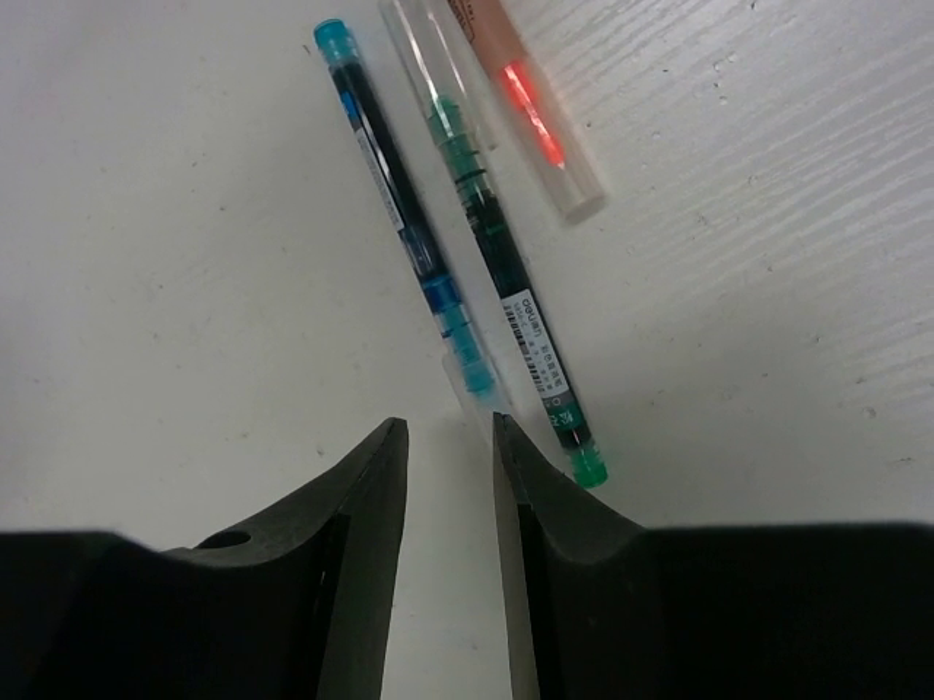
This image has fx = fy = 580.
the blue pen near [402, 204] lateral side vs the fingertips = left
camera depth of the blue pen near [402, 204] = 16.0 centimetres
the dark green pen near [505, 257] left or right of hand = right
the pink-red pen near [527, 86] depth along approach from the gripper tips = 5.8 centimetres
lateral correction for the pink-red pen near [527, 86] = 2.0 centimetres right
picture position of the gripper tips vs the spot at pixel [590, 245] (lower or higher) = lower
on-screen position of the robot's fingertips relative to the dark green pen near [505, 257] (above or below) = below
